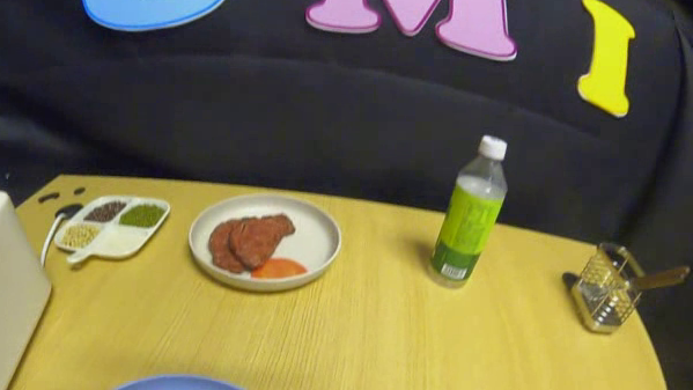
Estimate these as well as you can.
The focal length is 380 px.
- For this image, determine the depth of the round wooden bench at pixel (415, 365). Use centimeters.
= 34.9
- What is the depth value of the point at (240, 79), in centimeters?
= 61.3
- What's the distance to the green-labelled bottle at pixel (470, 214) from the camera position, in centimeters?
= 42.9
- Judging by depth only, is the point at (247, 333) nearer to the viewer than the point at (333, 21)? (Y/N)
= Y
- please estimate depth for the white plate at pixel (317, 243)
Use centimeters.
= 53.0
